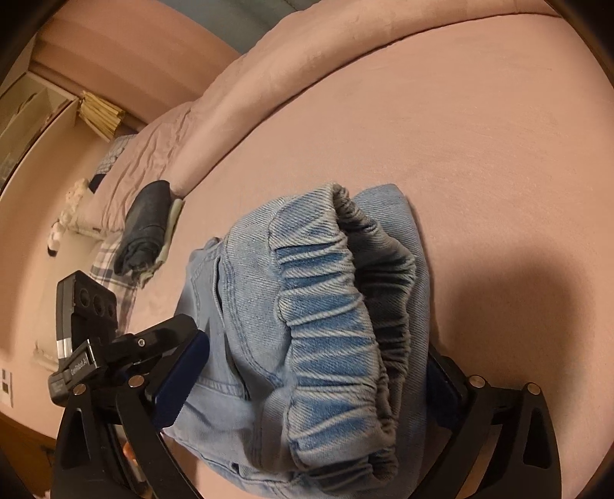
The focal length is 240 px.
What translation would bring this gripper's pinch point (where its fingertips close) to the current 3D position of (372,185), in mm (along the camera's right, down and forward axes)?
(43, -89, 21)

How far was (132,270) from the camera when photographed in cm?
49.4

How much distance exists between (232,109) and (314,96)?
0.528ft

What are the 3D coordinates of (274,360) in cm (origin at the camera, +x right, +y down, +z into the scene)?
(-1.3, 3.9, 9.0)

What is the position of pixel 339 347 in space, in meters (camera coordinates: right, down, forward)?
(0.010, 0.025, 0.067)

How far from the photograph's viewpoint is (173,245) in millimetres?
458

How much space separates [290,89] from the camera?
304 millimetres

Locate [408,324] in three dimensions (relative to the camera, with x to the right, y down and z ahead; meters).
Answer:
(0.042, 0.025, 0.090)

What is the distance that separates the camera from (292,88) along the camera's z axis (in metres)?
0.303

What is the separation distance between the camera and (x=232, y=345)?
0.103m

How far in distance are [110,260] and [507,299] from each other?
91.3cm

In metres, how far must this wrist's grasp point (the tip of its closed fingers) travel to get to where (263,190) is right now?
0.179

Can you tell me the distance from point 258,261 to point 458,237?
94 mm

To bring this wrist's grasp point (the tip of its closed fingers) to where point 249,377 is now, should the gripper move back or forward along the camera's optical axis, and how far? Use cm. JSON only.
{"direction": "back", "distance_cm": 2.5}

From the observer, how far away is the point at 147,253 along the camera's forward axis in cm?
45.6

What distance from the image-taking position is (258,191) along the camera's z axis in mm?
262

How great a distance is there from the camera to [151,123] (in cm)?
85.0

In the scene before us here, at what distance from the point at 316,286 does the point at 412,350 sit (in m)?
0.050

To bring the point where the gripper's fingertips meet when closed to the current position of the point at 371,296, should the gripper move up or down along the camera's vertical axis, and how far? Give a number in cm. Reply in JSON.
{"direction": "up", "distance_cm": 2.3}

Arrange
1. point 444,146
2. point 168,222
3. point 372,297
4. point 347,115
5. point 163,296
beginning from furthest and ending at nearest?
point 168,222
point 163,296
point 347,115
point 444,146
point 372,297

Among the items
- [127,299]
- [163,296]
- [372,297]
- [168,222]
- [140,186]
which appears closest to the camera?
[372,297]

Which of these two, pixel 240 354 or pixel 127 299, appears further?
pixel 127 299

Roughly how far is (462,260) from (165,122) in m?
1.210

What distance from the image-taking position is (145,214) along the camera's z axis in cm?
45.7

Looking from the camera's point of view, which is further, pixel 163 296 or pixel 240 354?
pixel 163 296

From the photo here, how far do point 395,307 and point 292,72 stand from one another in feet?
1.203
